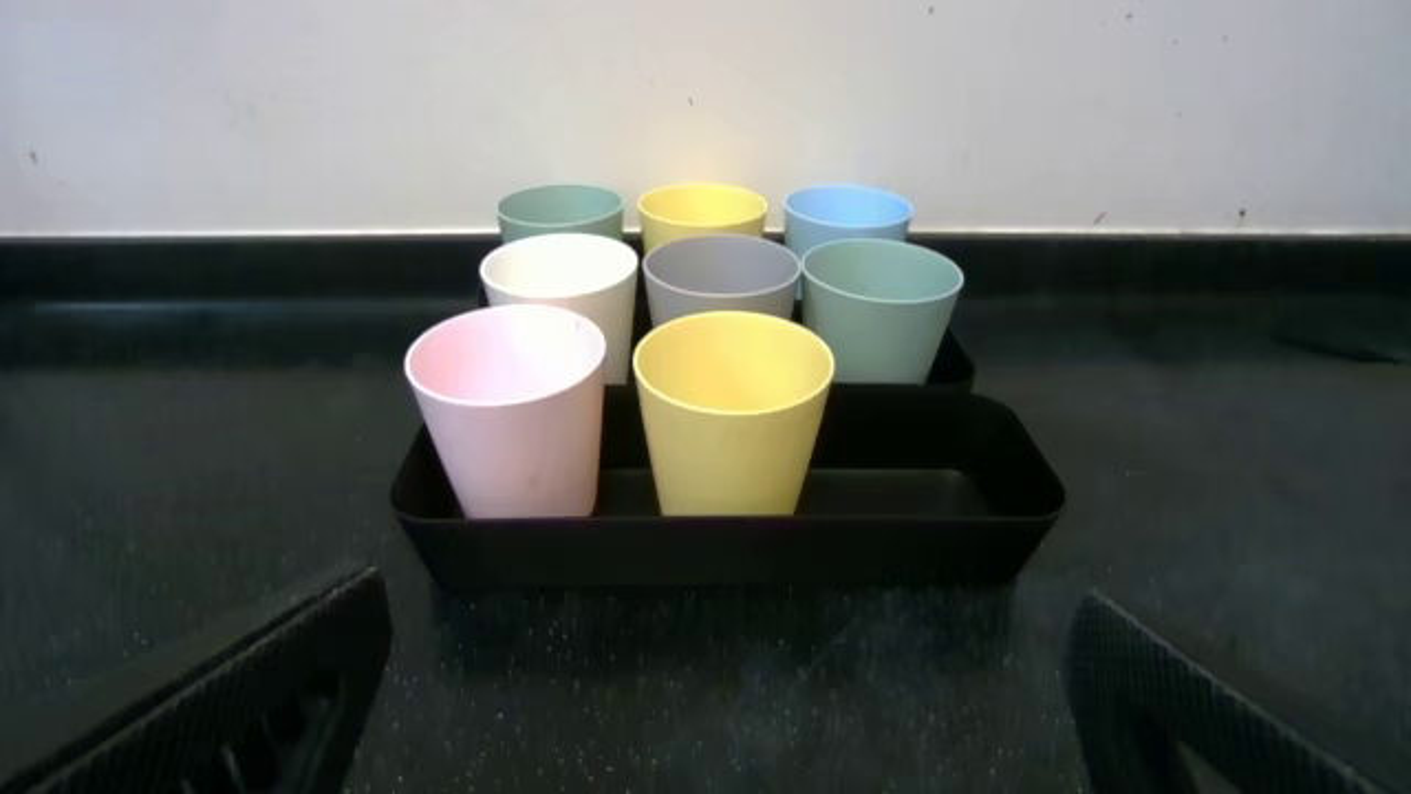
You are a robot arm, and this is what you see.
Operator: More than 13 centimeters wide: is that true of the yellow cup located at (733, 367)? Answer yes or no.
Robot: No.
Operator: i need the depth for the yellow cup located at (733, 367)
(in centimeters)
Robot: 29.7 centimeters.
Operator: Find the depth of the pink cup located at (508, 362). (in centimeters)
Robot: 30.5 centimeters.
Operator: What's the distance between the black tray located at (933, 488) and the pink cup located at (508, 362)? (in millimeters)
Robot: 206 millimeters.
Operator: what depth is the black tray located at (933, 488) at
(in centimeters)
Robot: 34.1 centimeters.
